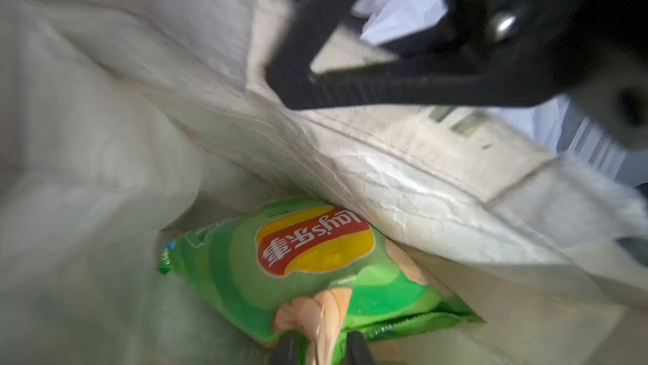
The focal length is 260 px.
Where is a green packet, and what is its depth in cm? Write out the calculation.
Position in the image: (290, 267)
Endpoints: (270, 346), (372, 226)
Apparent size = sqrt((372 - 270)^2 + (346 - 226)^2) = 157 px
True size ≈ 8.1 cm
Distance from the camera = focal length * true size / apparent size = 260 * 8.1 / 157 = 13.4 cm
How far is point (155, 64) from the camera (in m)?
0.10
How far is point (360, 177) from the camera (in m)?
0.12
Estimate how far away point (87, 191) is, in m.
0.11
